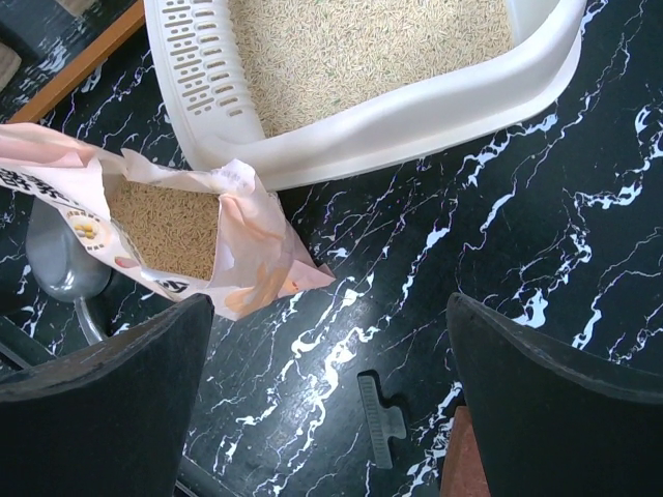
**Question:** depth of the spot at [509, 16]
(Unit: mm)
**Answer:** 403 mm

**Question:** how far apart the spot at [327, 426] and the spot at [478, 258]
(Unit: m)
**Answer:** 0.239 m

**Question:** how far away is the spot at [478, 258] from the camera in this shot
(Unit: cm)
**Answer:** 41.8 cm

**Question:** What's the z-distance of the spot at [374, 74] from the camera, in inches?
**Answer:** 16.5 in

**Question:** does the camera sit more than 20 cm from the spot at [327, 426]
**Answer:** Yep

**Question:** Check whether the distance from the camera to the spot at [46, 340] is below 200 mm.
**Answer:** Nope

